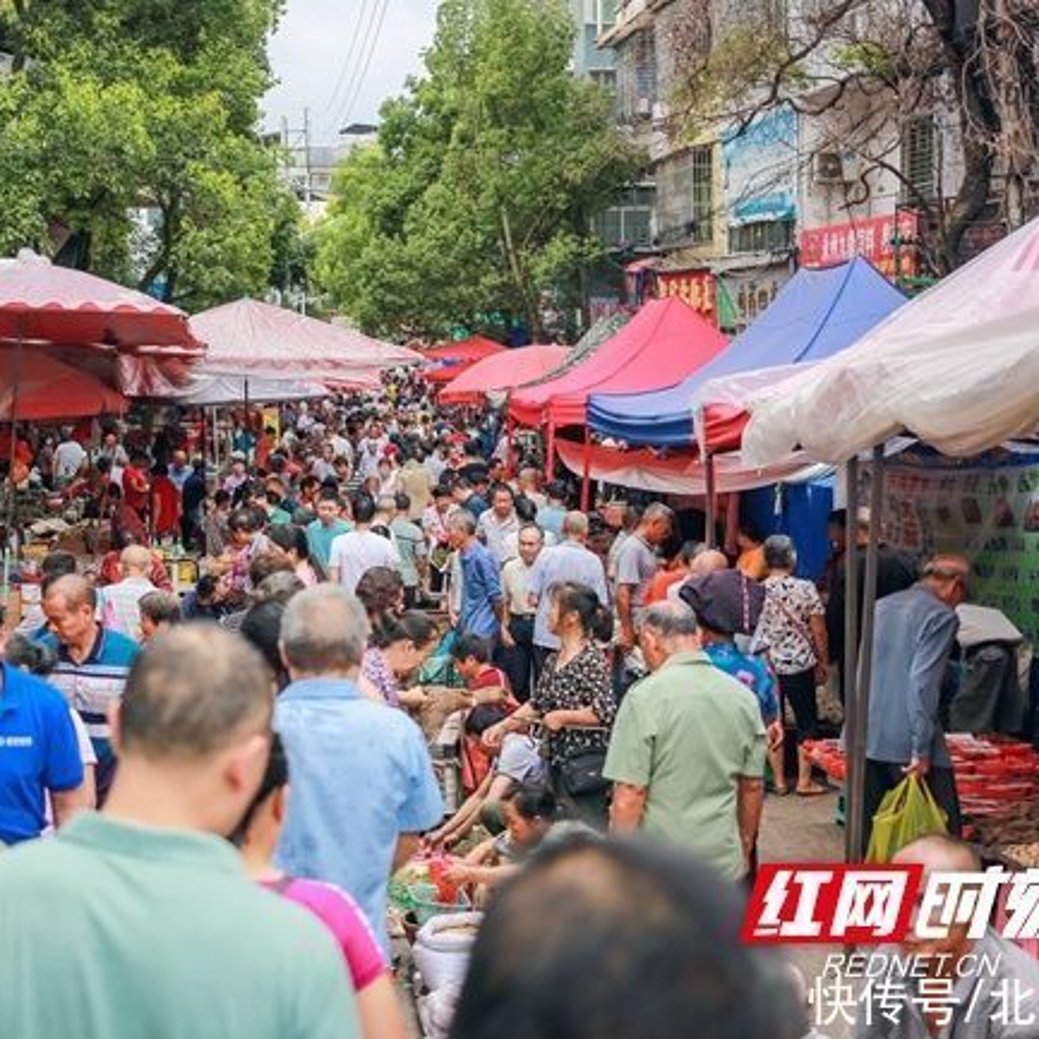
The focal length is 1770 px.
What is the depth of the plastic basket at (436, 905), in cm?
780.9
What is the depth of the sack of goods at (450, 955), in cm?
676.2
